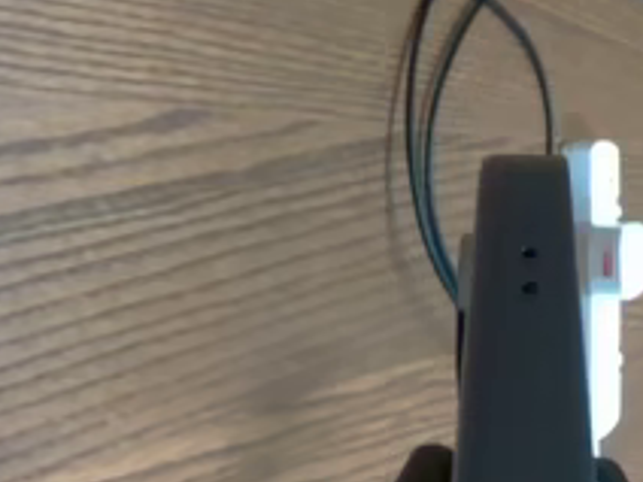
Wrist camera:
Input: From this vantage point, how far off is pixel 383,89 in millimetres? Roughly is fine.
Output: 484 millimeters.
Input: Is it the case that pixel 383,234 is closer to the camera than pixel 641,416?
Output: Yes.
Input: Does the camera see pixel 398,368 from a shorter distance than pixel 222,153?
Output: No.
